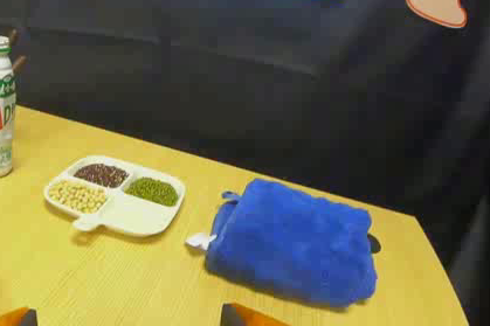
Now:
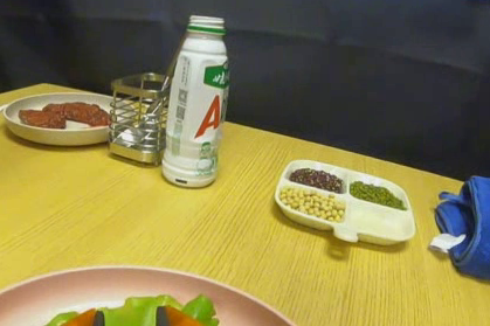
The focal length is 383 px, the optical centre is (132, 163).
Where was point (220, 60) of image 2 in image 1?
[1, 74]
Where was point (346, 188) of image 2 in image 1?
[124, 183]
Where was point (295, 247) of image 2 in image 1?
[48, 231]
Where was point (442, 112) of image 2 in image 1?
[276, 112]
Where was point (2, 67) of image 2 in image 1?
out of view
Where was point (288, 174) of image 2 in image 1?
[74, 169]
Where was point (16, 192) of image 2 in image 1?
out of view
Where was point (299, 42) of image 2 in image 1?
[133, 45]
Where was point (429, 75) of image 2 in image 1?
[263, 76]
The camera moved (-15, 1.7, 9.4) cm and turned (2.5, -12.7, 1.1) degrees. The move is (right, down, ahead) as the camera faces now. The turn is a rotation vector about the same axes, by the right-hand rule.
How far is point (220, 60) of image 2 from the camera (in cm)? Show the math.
Match in image 1: (1, 74)
Lens distortion: too large to triangulate
Depth ≈ 37.1 cm
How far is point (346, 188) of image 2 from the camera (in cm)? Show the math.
Match in image 1: (124, 183)
Lens distortion: too large to triangulate
Depth ≈ 38.7 cm
